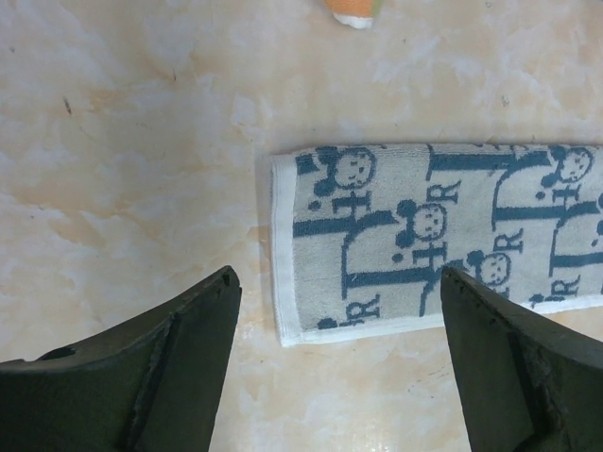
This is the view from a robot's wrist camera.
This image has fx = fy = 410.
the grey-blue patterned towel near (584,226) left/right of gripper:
right
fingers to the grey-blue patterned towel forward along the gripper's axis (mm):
116
